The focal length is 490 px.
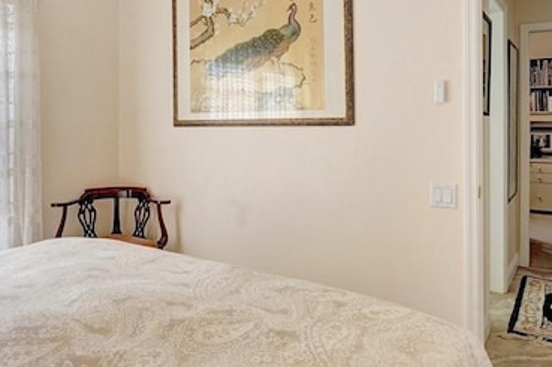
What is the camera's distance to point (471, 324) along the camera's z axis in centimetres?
235

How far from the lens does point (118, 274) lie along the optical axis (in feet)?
5.44

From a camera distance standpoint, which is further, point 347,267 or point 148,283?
point 347,267

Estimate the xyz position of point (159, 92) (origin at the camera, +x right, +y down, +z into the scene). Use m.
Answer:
(-0.81, -0.63, 3.30)

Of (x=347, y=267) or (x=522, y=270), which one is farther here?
(x=522, y=270)

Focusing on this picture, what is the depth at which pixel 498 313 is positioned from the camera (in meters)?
3.53

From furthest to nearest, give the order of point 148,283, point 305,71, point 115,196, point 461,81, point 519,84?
point 519,84 > point 115,196 > point 305,71 > point 461,81 > point 148,283

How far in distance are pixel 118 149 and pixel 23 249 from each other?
1.59 metres

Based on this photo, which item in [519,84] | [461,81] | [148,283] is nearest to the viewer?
[148,283]

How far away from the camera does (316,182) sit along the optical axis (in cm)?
273

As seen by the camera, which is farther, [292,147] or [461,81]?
[292,147]

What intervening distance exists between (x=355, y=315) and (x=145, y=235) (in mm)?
2342

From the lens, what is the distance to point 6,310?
4.27 ft

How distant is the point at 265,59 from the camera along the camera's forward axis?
2.82 metres

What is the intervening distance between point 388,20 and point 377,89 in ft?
1.13

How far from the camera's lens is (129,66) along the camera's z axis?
11.2 ft

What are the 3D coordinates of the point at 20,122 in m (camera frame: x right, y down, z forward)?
(-1.49, -0.36, 2.76)

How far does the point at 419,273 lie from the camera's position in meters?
2.48

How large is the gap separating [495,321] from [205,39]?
2680 millimetres

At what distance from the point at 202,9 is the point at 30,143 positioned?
1328 millimetres

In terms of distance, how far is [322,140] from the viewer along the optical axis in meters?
2.69

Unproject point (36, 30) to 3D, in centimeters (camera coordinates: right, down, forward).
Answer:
(-143, -91, 282)

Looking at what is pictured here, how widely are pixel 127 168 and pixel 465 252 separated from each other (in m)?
2.30
